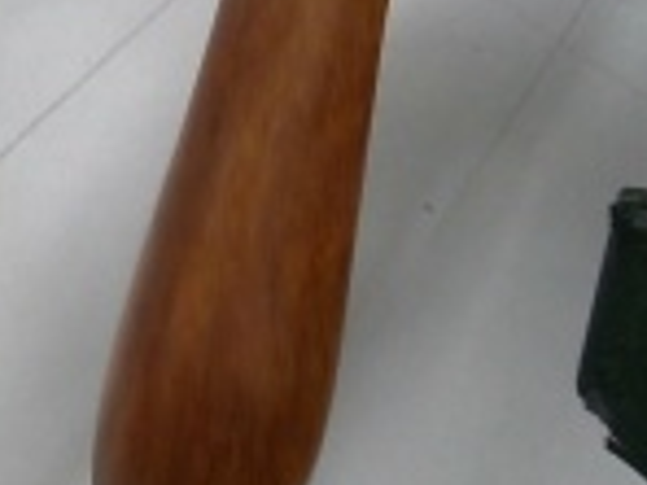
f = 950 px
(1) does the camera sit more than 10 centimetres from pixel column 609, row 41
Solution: Yes
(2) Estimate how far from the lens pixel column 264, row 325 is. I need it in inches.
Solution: About 5.0 inches from the camera.
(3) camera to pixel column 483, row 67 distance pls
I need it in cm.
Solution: 28.5 centimetres from the camera.
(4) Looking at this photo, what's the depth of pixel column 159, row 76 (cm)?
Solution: Approximately 23.9 centimetres.
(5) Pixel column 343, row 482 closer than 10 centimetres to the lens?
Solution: No
